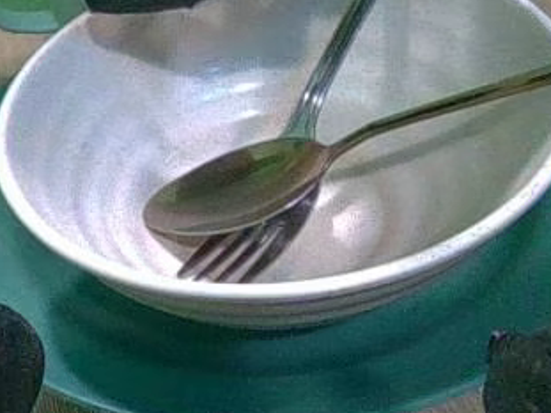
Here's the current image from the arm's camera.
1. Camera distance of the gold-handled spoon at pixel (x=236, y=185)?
About 0.223 m.
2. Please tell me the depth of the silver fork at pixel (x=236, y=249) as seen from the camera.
About 0.212 m.
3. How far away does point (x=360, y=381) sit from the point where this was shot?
About 0.169 m.
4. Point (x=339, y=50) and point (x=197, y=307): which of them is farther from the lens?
Point (x=339, y=50).
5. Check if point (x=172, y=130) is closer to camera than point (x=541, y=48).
No.
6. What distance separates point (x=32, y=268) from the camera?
About 0.212 m.
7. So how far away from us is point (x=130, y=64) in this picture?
About 0.241 m.
